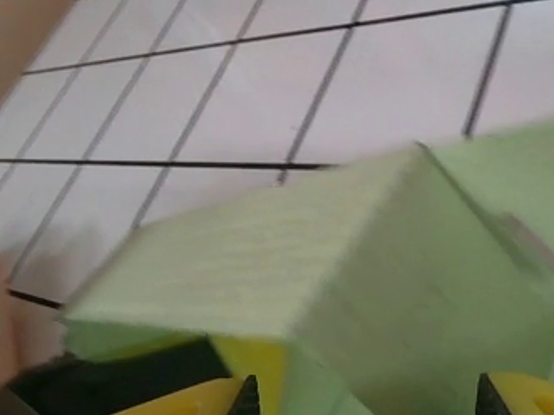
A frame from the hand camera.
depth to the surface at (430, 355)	0.094 m.
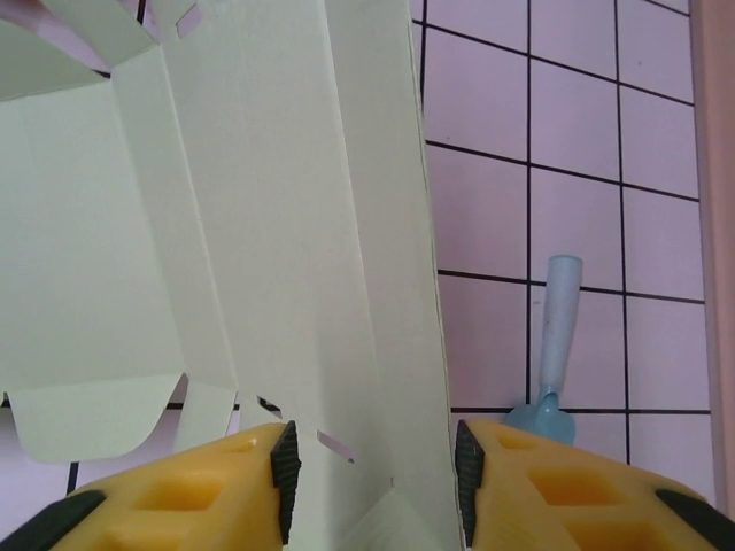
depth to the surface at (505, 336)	0.348 m.
